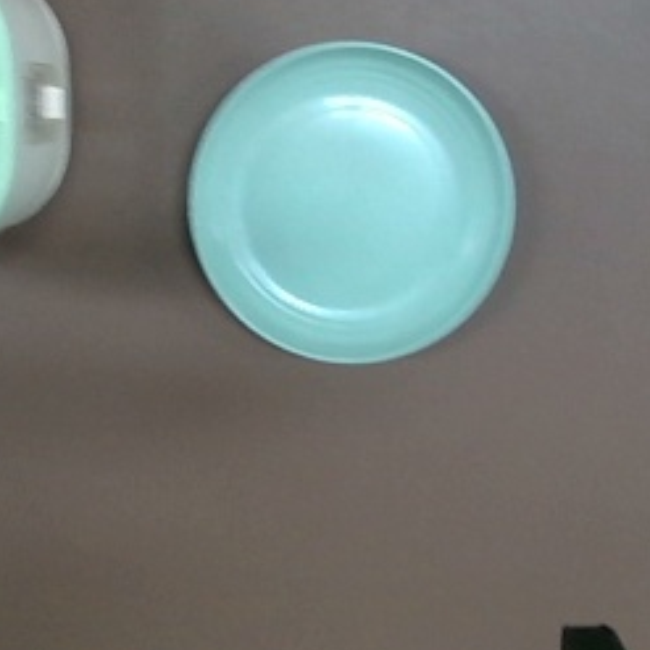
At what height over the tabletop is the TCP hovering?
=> 503 mm
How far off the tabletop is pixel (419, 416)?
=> 0 mm
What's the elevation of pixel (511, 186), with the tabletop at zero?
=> 23 mm
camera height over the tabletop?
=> 645 mm
